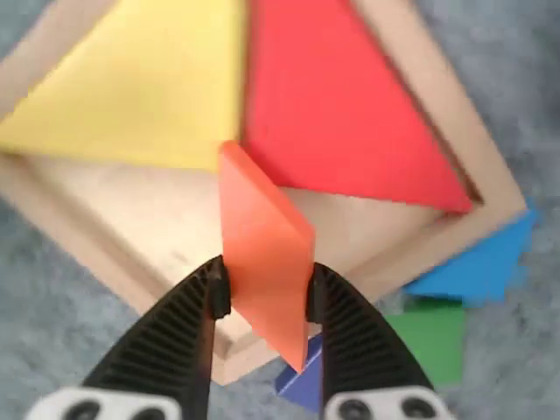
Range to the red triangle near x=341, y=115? ~107 millimetres
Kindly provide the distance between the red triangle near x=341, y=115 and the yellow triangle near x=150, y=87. ~52 millimetres
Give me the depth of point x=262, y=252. ~103 millimetres
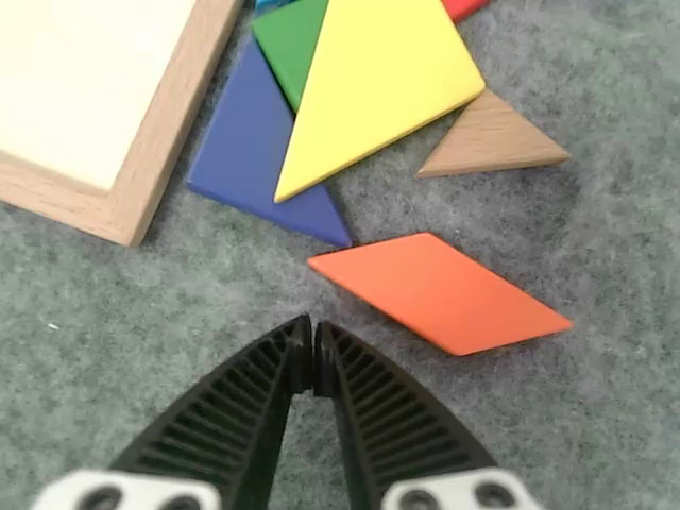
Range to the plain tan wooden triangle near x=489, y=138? ~139 millimetres
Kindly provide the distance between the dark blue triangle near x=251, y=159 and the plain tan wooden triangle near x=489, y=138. ~68 millimetres
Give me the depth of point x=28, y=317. ~125 millimetres
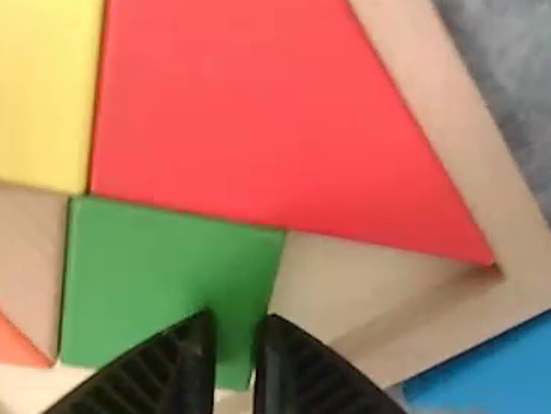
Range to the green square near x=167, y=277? ~117 millimetres
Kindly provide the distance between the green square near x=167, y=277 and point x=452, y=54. ~58 millimetres
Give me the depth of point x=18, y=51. ~98 millimetres
